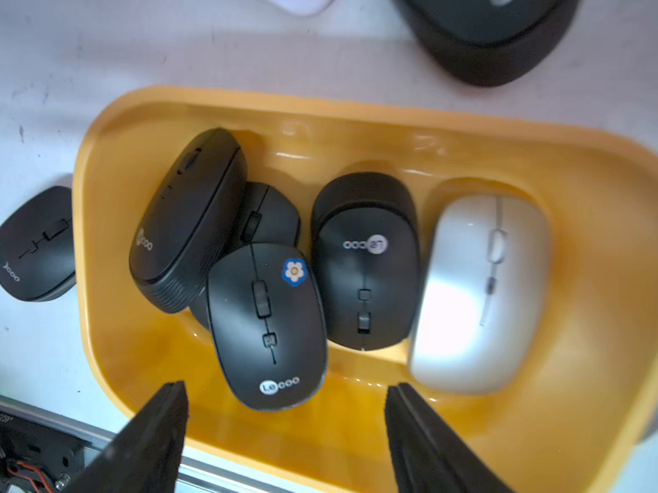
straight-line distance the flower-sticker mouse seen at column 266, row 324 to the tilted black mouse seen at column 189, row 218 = 6.3 centimetres
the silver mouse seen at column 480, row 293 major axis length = 10.8 centimetres
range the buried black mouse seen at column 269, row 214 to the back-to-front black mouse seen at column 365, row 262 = 5.9 centimetres
